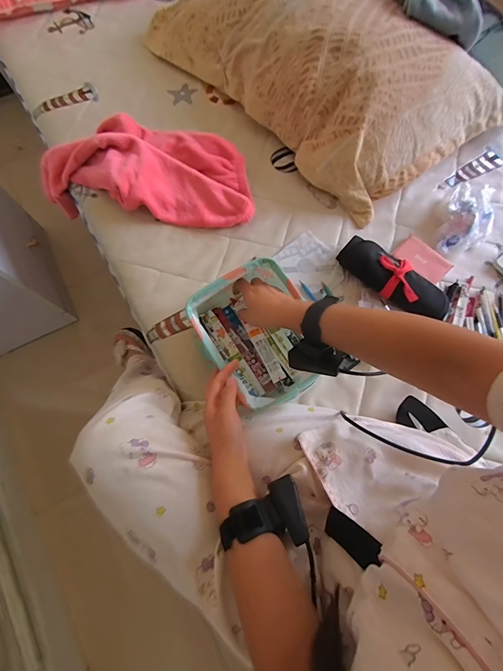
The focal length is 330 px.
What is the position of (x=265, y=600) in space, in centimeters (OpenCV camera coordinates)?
(1.3, 24.6, 30.6)

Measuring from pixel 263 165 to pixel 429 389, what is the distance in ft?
1.969

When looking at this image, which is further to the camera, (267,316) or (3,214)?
(3,214)

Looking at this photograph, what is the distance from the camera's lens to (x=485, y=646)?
19.2 cm

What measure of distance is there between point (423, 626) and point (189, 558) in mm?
232

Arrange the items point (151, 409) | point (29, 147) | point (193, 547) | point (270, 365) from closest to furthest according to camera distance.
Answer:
point (193, 547) → point (151, 409) → point (270, 365) → point (29, 147)

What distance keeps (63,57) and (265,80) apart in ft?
1.731

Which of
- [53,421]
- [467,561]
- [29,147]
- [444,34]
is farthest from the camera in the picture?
[29,147]

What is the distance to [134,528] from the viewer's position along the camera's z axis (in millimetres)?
375

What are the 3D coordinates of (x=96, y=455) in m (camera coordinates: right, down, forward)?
(-0.180, 0.140, 0.383)

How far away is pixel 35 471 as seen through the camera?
94.5 centimetres

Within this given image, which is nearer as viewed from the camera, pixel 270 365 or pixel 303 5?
pixel 270 365

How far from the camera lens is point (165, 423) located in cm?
44.1

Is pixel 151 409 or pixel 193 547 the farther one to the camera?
pixel 151 409

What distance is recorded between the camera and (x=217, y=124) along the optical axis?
736mm

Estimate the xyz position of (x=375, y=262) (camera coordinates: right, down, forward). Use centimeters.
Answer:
(22.1, -13.0, 58.6)

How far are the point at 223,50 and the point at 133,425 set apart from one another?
79.3 cm

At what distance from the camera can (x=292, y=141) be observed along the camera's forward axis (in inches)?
26.94

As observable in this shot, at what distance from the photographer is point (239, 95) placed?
0.736 meters

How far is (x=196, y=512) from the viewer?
377 mm

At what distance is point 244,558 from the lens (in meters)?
0.330

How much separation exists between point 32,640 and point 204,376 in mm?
752

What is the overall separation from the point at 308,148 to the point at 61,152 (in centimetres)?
49.7
